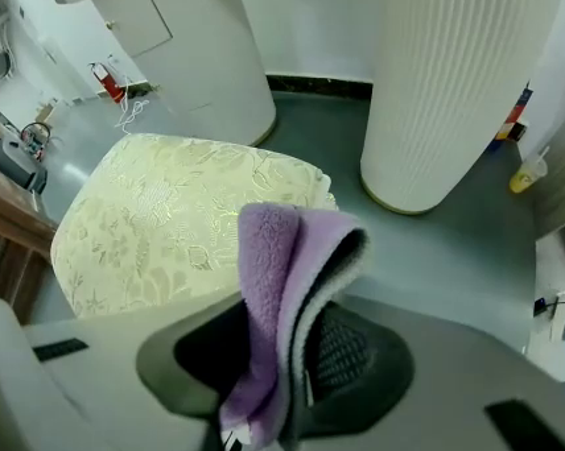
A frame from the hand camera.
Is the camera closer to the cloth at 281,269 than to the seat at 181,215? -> yes
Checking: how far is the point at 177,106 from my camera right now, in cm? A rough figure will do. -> 52 cm
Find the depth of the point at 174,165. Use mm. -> 186 mm
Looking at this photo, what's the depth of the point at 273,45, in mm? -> 643 mm
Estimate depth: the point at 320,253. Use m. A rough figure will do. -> 0.08 m
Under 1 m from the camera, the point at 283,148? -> yes
